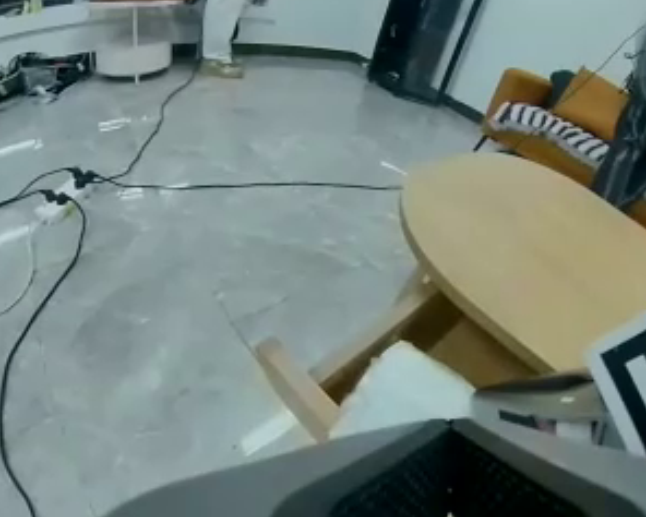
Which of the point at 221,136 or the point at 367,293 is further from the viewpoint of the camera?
the point at 221,136

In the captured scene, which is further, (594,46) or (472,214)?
(594,46)

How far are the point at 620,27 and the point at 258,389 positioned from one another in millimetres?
2441

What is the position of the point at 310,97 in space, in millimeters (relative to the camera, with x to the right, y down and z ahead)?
(-109, -943, 1888)

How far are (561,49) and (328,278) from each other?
2.069 metres

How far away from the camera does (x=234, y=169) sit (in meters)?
1.213

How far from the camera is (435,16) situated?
187.1cm

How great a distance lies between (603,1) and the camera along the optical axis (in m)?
1.155

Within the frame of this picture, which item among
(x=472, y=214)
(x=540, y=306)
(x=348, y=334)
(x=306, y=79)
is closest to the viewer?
(x=540, y=306)

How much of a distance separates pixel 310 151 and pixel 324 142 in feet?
0.374

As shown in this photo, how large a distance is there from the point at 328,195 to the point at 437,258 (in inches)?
35.58

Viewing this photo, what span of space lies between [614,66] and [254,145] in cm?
205.1

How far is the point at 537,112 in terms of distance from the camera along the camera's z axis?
1324 mm

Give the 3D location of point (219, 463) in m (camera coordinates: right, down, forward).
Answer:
(-0.201, 0.354, 0.556)

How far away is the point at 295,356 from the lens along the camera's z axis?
71.4cm

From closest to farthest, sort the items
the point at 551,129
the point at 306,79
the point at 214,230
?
the point at 214,230
the point at 551,129
the point at 306,79

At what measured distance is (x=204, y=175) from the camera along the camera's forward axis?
1164 millimetres

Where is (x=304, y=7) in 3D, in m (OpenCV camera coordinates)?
(-0.274, -1.979, 2.352)

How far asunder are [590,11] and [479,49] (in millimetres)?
831

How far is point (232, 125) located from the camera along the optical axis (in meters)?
1.474

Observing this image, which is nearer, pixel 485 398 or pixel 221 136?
pixel 485 398

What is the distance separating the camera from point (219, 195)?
1090 millimetres

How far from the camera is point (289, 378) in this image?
0.800 ft
